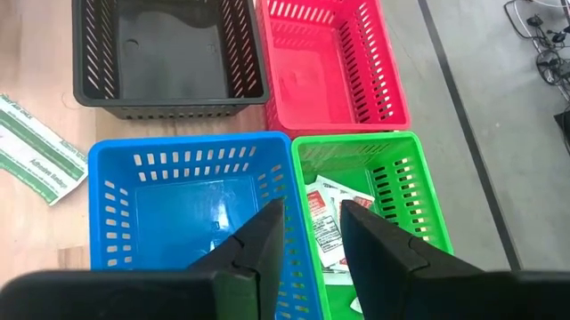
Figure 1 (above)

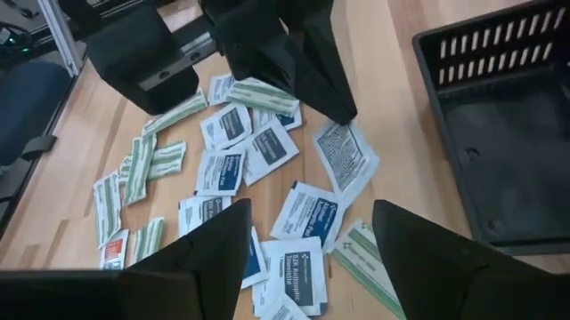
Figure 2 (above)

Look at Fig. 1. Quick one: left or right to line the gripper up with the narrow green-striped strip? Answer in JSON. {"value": "left"}
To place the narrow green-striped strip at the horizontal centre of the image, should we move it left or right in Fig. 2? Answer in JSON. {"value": "left"}
